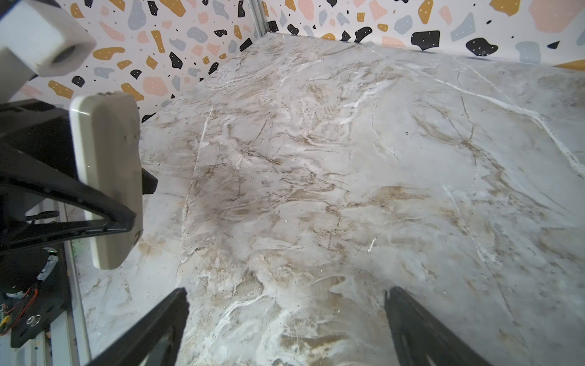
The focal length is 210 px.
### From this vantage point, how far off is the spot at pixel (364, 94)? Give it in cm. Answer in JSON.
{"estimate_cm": 39.5}

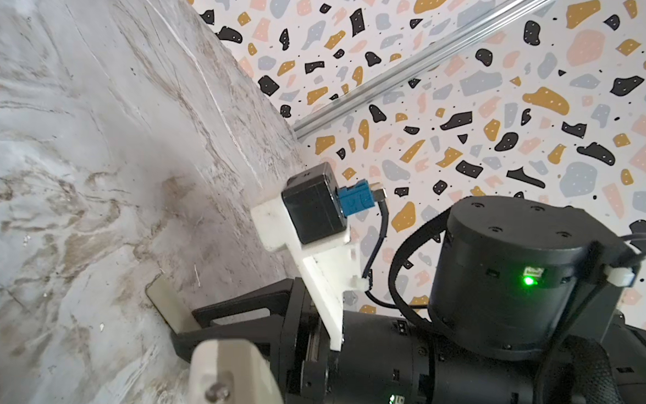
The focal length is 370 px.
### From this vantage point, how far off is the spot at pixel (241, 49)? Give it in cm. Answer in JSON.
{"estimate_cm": 68.3}

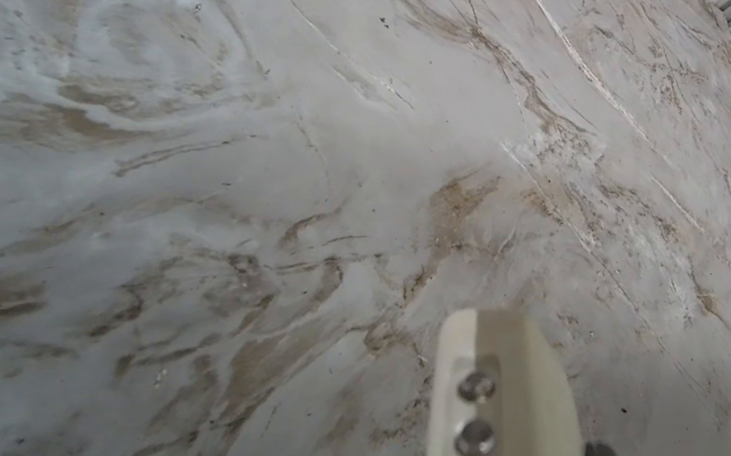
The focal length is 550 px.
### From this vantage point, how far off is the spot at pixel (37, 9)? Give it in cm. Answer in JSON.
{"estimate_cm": 23.7}

